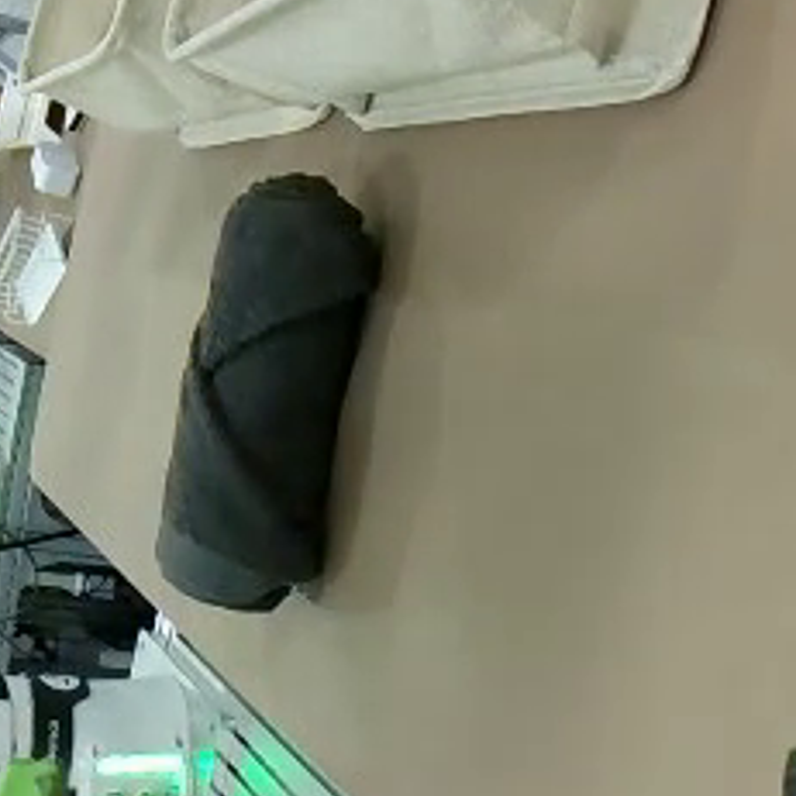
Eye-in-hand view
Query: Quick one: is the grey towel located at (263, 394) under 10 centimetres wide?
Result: yes
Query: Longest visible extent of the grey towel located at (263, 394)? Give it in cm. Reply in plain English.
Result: close to 21.0 centimetres
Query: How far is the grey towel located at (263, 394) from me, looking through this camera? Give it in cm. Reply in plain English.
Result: Its depth is about 57.9 centimetres.
